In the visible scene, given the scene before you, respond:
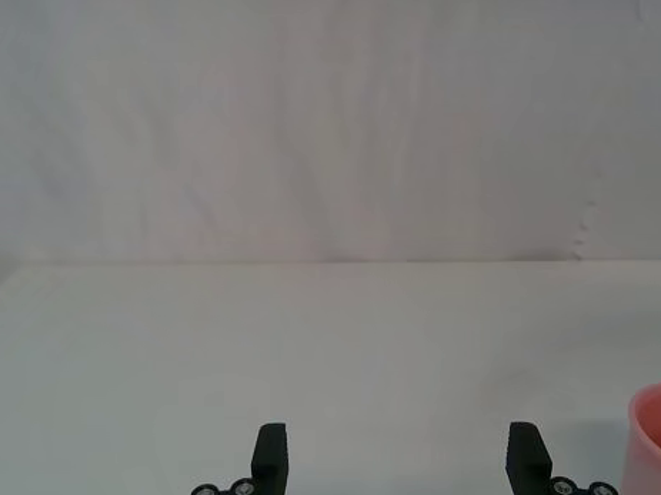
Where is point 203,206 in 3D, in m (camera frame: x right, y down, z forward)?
(-0.128, -0.042, 0.586)

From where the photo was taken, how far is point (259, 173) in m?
0.57

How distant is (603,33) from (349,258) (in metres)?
0.34

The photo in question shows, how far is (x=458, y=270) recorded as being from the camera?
23.91 inches

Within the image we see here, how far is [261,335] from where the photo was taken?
0.49 m

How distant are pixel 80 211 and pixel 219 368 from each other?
25.2 centimetres

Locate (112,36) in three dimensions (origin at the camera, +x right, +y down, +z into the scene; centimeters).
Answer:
(-19.2, -18.7, 51.0)

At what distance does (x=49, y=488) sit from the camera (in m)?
0.34

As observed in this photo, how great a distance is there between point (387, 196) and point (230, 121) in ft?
0.57

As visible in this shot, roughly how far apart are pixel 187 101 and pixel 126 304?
19.7 cm

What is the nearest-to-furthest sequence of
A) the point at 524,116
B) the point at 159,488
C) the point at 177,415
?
the point at 159,488, the point at 177,415, the point at 524,116

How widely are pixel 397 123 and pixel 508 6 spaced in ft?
0.48

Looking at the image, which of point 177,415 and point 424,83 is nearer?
point 177,415

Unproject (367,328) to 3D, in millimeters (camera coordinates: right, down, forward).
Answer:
(33, 72, 499)

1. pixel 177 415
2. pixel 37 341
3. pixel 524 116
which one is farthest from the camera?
pixel 524 116

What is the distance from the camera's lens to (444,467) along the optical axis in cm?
35.0

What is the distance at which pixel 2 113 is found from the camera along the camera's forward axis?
53.6 centimetres

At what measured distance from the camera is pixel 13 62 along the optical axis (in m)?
0.52

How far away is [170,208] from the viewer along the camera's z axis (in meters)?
0.59

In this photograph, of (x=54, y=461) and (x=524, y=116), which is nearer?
(x=54, y=461)

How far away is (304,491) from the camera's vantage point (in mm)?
333

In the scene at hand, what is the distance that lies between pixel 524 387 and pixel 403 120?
27.5cm

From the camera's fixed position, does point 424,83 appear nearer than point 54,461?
No
